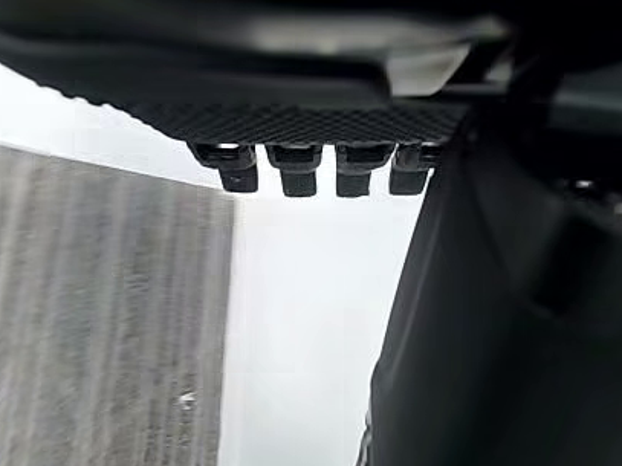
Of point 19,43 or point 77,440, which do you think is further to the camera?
point 77,440

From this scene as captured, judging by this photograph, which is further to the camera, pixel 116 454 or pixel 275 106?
pixel 116 454

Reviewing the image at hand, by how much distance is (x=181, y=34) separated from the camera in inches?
2.02

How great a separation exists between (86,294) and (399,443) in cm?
61.5

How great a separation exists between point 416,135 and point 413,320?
0.03 metres

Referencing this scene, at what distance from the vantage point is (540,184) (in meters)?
0.05

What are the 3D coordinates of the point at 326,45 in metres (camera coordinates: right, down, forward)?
(0.002, -0.020, 0.052)

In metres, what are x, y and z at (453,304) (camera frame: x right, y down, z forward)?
(0.017, 0.008, 0.053)

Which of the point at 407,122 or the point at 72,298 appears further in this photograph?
the point at 72,298

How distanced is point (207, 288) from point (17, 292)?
0.23 meters

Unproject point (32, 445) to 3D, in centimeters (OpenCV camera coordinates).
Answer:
(-32.3, 24.7, 51.8)

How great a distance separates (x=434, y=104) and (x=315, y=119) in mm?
16

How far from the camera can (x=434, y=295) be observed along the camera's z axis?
55 millimetres

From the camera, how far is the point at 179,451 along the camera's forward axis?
0.57 metres

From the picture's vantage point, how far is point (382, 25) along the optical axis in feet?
0.16

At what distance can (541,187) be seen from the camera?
0.05 metres

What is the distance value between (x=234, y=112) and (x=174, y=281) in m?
0.61

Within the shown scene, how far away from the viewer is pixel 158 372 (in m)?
0.59

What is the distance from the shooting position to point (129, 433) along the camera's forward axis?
0.56m

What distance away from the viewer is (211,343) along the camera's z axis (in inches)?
24.92
